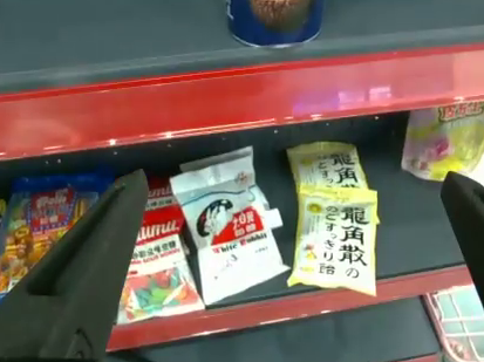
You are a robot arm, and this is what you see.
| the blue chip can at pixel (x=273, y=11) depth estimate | 23 cm. |
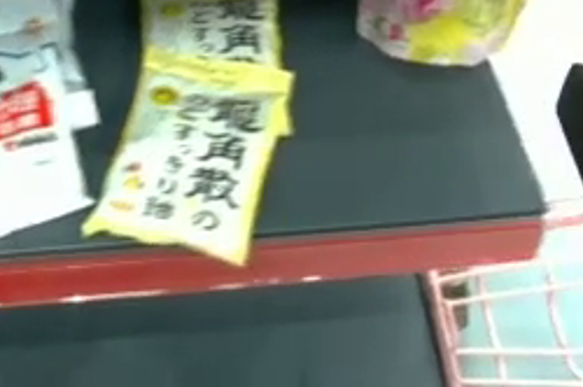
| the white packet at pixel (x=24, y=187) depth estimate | 63 cm. |
